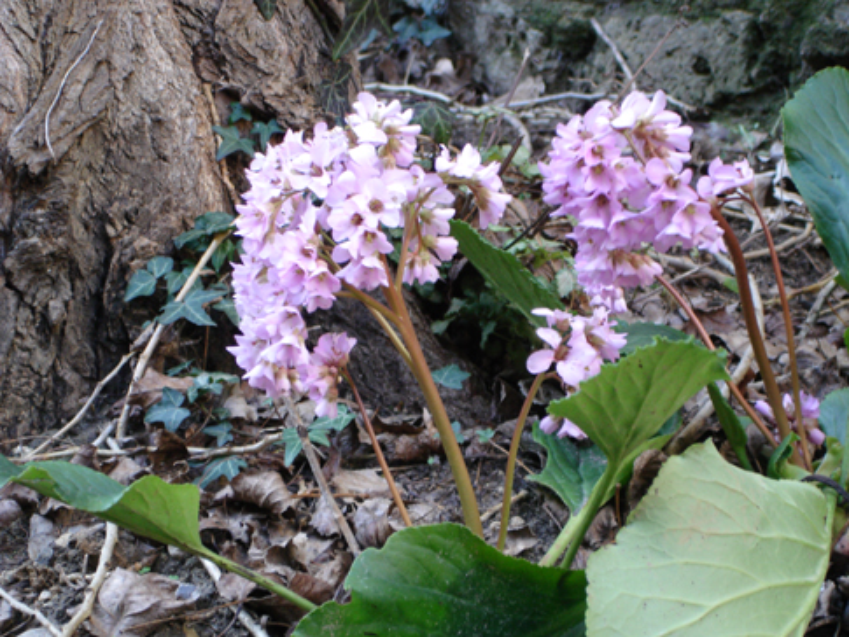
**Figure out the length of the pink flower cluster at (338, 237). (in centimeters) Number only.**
13.1

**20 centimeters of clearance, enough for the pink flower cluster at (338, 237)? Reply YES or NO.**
YES

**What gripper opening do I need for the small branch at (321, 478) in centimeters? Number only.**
0.4

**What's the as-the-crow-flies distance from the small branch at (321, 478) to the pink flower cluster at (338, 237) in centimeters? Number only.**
17.3

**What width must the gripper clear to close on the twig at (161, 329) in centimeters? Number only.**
0.6

